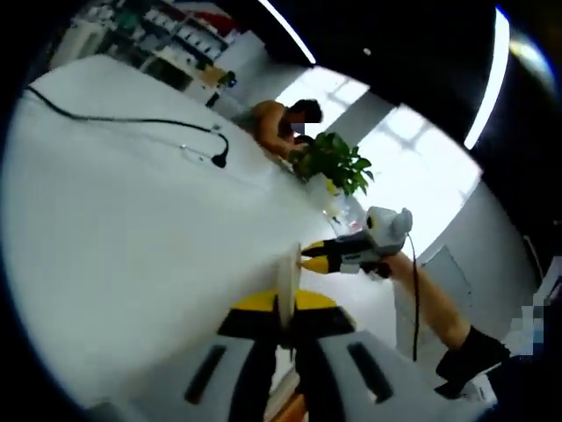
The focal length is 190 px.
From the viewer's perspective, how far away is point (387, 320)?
41.4cm

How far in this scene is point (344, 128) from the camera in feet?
8.665

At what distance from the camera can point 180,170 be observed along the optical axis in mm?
249

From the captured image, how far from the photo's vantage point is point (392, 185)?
216.8 cm

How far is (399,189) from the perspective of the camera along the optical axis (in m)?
2.112

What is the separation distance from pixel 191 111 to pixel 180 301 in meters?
0.632

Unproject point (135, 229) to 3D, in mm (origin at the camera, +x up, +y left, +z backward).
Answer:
(-19, 139, -127)

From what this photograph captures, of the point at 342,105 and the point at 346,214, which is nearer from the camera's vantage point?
the point at 346,214

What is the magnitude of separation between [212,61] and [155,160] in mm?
4597

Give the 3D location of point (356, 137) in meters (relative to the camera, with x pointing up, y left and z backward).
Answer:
(1.095, -1.072, -2.531)

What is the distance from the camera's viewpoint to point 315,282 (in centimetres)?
30.8

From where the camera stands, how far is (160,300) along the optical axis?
0.342 feet

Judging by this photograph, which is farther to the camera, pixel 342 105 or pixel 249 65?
pixel 249 65

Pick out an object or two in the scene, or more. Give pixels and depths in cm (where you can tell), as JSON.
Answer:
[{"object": "green plant", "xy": [338, 163], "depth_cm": 87.1}, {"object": "lid", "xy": [287, 268]}]

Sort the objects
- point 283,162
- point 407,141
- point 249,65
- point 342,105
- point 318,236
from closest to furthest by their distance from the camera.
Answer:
point 318,236, point 283,162, point 407,141, point 342,105, point 249,65

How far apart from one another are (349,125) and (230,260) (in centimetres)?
298.8

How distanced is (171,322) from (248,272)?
0.119 meters

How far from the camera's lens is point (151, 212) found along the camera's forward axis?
0.156 m
